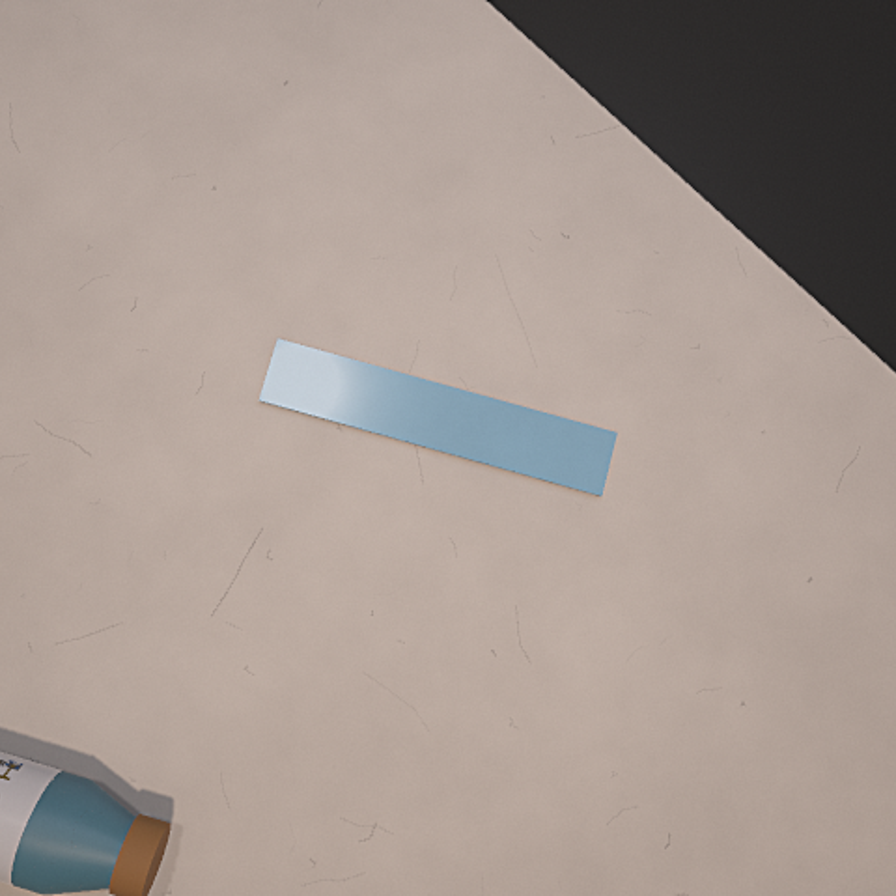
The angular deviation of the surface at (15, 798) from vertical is 49°.
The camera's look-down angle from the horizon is 81°.
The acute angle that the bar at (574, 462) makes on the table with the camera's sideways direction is 15°.
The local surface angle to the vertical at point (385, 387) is 90°.
